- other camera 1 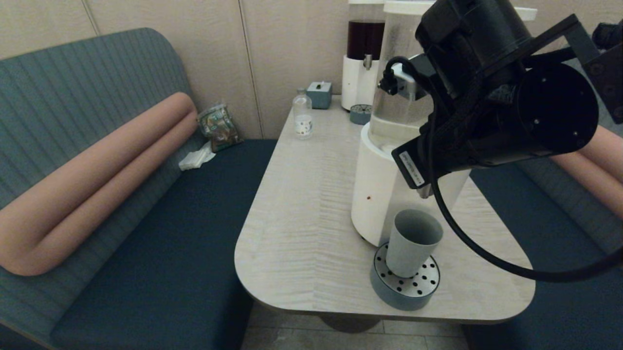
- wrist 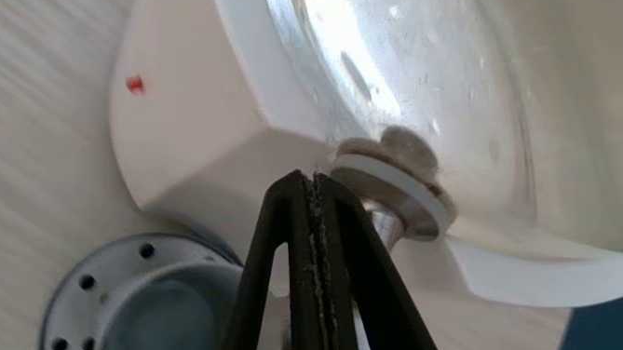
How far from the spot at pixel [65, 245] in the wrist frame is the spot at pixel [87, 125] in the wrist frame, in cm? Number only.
7.4

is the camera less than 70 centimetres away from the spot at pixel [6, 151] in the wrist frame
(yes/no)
yes

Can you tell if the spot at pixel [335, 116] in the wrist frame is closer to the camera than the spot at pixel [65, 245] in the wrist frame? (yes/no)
yes

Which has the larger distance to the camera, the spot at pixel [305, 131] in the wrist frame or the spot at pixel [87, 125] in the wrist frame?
spot at pixel [87, 125] in the wrist frame

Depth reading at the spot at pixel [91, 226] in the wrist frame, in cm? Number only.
34.5

